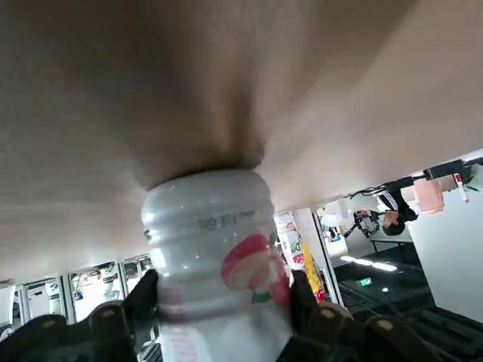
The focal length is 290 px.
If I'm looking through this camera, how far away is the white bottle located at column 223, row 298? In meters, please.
Approximately 0.116 m
